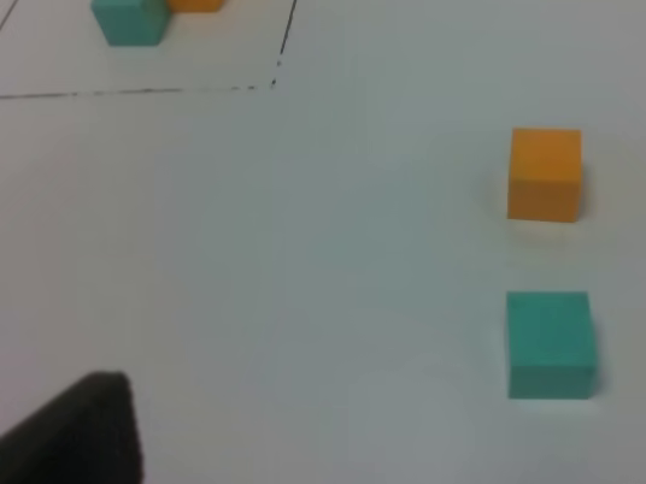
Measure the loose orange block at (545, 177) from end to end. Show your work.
Physical span ~ 5.5 cm
Edge pixels: (543, 221), (548, 127)
Apparent span = sqrt((548 - 543)**2 + (221 - 127)**2) = 94 px
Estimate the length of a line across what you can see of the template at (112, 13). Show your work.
Physical span ~ 23.0 cm
Edge pixels: (10, 17), (290, 7)
Apparent span = sqrt((290 - 10)**2 + (17 - 7)**2) = 280 px
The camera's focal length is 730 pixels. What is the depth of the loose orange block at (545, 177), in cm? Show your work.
Distance from the camera = focal length * physical span / apparent span = 730 * 5.5 / 94 = 42.7 cm
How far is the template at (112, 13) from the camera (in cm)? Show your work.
Distance from the camera = focal length * physical span / apparent span = 730 * 23.0 / 280 = 60.0 cm
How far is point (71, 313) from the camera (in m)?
0.417
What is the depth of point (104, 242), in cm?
44.8
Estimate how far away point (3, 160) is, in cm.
49.8
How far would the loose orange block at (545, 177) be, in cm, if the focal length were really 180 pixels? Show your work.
Distance from the camera = focal length * physical span / apparent span = 180 * 5.5 / 94 = 10.5 cm
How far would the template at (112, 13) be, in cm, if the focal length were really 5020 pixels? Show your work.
Distance from the camera = focal length * physical span / apparent span = 5020 * 23.0 / 280 = 412.4 cm
